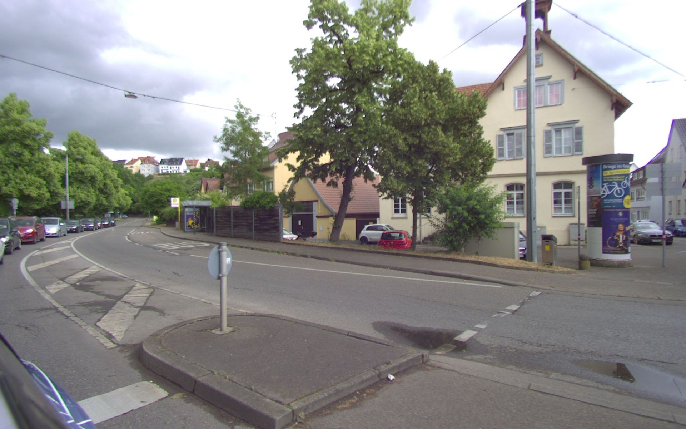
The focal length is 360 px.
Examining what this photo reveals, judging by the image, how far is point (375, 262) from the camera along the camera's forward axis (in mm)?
11229

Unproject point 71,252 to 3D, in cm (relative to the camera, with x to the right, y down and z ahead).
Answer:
(-1231, 179, 1650)

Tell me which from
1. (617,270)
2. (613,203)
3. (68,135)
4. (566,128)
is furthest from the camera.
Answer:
(68,135)

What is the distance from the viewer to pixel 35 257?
46.8 ft

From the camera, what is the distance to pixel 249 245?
59.6 feet

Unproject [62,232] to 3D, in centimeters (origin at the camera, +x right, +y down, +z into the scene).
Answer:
(-2316, 156, 3003)

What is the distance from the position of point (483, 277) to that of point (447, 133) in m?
5.90

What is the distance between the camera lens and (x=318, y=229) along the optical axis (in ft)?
110

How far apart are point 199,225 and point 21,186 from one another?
79.6 ft

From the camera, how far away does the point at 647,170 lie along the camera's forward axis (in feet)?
43.3

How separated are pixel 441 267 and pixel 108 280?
8.76 meters

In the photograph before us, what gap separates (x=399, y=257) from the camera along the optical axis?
12514 mm

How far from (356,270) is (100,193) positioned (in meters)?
73.0

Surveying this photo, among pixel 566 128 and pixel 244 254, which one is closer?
pixel 244 254

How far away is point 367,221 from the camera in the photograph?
1217 inches

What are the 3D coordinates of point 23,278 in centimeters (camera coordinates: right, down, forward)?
(-800, 162, 908)

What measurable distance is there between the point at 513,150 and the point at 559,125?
2873 millimetres

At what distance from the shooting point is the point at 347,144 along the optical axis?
16.3m

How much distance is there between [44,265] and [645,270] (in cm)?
2003

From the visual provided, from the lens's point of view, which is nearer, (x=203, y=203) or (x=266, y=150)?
(x=266, y=150)

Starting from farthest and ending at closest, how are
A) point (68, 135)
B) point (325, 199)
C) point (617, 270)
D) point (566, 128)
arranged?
point (68, 135) → point (325, 199) → point (566, 128) → point (617, 270)

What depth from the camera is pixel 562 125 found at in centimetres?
2222

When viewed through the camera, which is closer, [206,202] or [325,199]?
[206,202]
